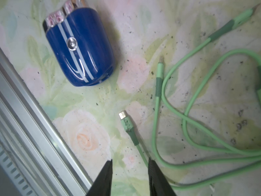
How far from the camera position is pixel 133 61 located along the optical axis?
0.121 m

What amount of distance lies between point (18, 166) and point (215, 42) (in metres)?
0.310

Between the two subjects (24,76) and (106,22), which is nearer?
(106,22)

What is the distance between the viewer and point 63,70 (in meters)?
0.105

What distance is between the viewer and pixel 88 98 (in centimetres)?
13.7

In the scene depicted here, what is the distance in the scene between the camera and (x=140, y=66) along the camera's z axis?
0.120 m

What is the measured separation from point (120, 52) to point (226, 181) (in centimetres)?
17.6

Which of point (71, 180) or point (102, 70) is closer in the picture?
point (102, 70)

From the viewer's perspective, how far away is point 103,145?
140mm

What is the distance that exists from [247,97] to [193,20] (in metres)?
0.085

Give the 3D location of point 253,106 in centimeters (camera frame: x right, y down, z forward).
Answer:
(11.8, 0.7, 10.4)

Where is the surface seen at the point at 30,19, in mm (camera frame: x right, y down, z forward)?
(-124, -91, 140)

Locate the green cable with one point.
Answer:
(214, 159)

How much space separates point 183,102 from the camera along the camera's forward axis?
0.116 metres

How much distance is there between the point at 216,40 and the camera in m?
0.105

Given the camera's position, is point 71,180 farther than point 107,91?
Yes

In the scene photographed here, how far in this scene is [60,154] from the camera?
6.13 inches

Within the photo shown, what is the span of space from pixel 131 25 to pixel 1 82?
0.200m
